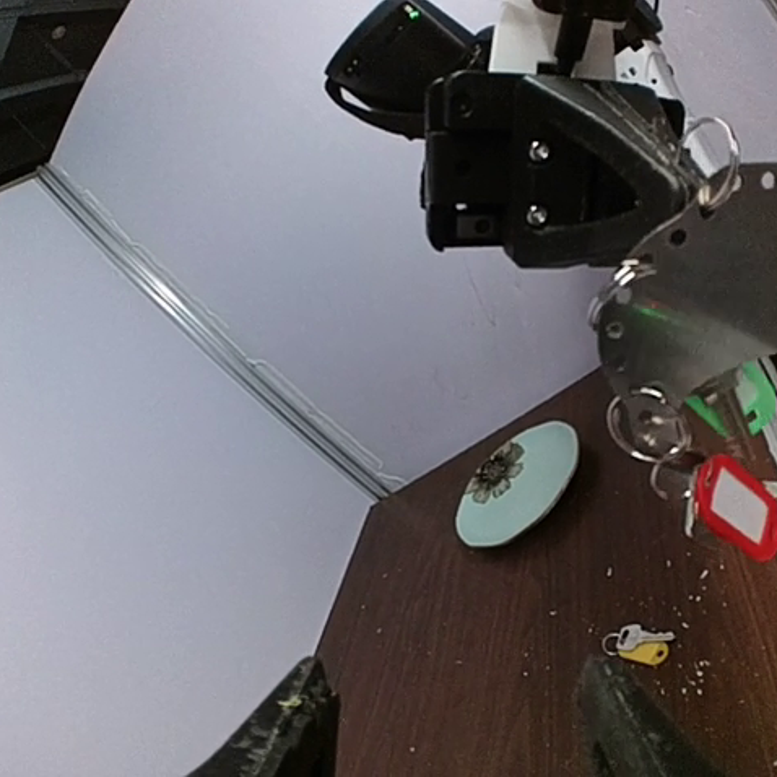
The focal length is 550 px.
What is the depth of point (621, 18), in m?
0.153
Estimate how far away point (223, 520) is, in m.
0.797
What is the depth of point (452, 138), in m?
0.171
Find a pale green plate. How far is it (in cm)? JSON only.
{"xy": [517, 483], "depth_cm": 70.9}
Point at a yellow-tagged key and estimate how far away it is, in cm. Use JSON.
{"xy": [641, 644], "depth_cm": 40.0}
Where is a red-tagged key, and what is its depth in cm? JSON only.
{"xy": [738, 504], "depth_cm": 14.5}
